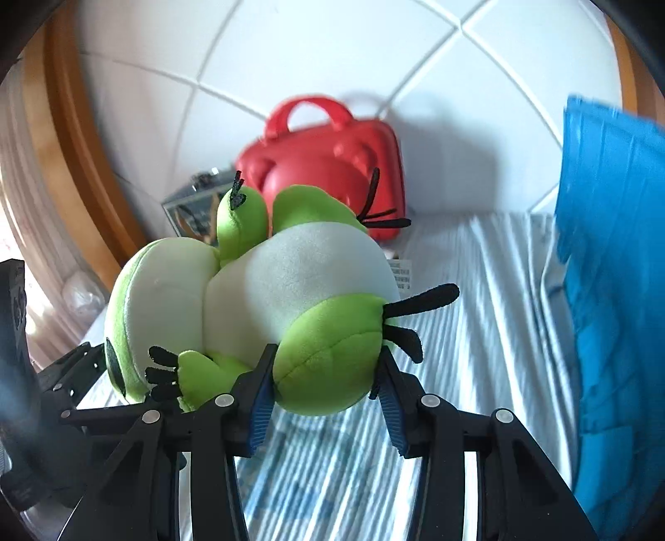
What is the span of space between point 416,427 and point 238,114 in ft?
2.097

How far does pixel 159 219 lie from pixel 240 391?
2.893 ft

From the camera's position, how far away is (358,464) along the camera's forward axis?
216 millimetres

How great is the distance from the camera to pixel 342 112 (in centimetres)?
36.9

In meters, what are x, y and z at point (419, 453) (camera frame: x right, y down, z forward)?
(0.029, 0.054, 0.065)

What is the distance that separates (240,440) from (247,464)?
0.240 metres

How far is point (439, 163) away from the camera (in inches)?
18.80

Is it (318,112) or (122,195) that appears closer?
(318,112)

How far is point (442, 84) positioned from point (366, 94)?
161 millimetres

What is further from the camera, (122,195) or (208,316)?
(122,195)

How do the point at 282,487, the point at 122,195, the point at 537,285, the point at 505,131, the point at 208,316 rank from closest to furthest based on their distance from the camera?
the point at 208,316
the point at 282,487
the point at 537,285
the point at 505,131
the point at 122,195

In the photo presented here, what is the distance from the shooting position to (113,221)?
653 mm

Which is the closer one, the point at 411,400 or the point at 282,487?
the point at 411,400

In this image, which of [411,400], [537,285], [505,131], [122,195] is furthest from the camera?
[122,195]

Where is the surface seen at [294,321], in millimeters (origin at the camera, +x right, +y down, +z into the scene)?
(-14, 17, 114)

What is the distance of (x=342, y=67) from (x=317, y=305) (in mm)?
515

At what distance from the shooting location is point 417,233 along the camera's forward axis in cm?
48.4

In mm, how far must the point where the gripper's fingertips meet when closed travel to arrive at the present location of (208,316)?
77

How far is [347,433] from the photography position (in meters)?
0.245

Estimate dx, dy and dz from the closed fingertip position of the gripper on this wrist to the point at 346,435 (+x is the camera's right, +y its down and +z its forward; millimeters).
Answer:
(20, 126, 114)

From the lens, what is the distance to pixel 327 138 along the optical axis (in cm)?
35.8

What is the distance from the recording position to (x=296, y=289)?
12.1cm

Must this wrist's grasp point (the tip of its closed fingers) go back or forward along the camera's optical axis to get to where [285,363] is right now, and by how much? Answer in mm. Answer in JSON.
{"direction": "back", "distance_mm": 28}

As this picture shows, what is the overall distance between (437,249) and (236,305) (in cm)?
40.1

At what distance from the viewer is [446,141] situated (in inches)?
17.34

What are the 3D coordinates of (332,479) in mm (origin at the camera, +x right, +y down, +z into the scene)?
(6, 200, 207)

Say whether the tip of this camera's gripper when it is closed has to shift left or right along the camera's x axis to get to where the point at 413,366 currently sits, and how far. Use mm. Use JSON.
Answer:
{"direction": "right", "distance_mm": 103}
